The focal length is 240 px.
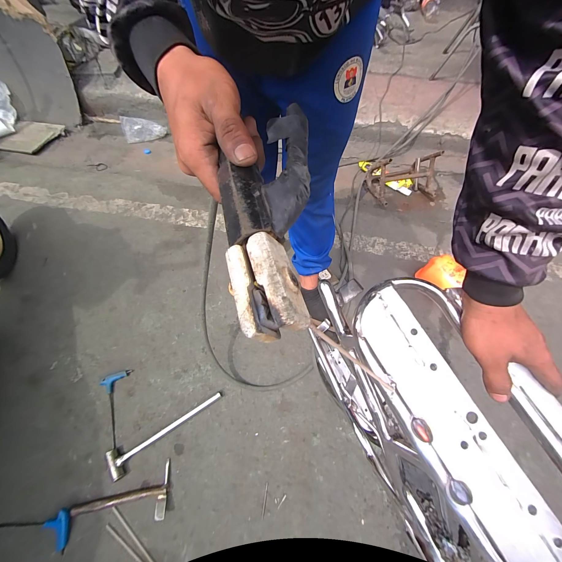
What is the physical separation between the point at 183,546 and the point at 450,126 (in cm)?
188.2

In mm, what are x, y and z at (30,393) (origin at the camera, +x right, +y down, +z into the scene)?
(-744, 335, 721)

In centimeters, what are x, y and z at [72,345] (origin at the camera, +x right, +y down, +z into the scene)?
(-68.4, 21.2, 79.6)

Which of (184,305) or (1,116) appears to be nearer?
(184,305)

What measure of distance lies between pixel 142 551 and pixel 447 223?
149.7 cm

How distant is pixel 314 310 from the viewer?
0.756 metres

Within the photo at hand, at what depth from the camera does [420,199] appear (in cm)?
119.0

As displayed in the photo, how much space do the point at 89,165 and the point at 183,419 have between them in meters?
1.359

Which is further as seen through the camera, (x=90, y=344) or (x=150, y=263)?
(x=150, y=263)

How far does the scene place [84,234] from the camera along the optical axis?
40.18 inches

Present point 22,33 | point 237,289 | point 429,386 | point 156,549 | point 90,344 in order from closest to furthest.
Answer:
point 237,289 < point 429,386 < point 156,549 < point 90,344 < point 22,33

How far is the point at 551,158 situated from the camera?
7.01 inches

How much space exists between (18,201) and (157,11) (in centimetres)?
145.0

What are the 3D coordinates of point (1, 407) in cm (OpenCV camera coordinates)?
(-80.9, 36.5, 70.2)

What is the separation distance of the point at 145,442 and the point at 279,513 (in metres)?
0.391

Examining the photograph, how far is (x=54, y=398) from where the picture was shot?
0.713 metres

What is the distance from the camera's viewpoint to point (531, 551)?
0.221 metres

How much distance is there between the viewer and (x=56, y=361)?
767 millimetres

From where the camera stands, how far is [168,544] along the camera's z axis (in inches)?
22.20

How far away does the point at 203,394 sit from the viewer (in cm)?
73.2

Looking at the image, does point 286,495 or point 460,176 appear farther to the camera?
point 460,176

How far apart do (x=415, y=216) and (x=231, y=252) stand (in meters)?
1.199

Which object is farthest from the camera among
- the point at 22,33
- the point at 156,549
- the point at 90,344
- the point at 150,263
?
the point at 22,33
